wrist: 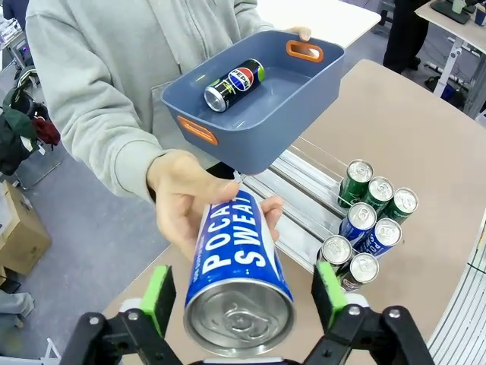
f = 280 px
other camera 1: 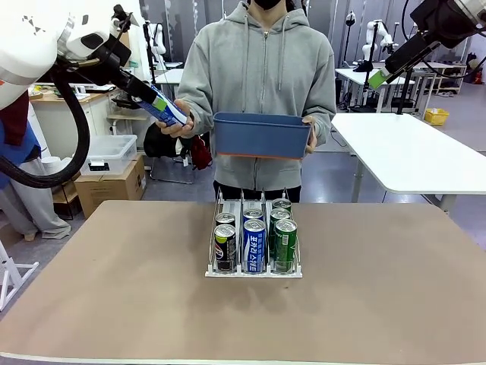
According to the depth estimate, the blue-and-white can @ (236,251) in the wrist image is 139 mm from the camera.
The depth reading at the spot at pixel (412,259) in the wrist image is 520 mm.
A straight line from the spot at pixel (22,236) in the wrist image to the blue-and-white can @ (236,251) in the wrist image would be 1939 mm long.
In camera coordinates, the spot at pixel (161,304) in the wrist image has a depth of 112 mm.
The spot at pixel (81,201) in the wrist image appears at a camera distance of 1780 mm.
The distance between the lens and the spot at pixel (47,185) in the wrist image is 1913 mm.
